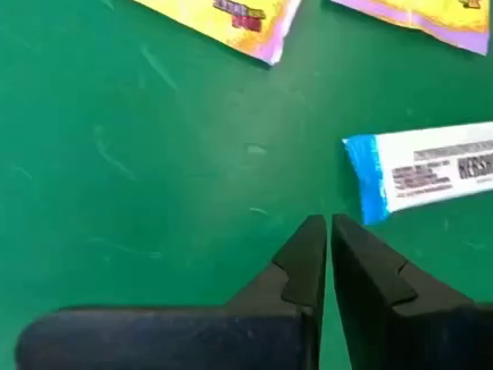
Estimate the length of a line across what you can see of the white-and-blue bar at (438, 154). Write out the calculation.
Physical span ≈ 3.0 cm
Opposite edges: (432, 127), (450, 199)
Apparent span = √((450 - 432)² + (199 - 127)²) = 74 px
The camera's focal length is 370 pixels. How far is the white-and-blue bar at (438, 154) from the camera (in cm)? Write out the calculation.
Distance from the camera = focal length · physical span / apparent span = 370 · 3.0 / 74 = 15.0 cm
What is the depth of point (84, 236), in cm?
11.0
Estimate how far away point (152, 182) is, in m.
0.119
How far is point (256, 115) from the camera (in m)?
0.133
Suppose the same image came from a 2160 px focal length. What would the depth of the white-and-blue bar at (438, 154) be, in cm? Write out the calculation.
Distance from the camera = focal length · physical span / apparent span = 2160 · 3.0 / 74 = 87.6 cm
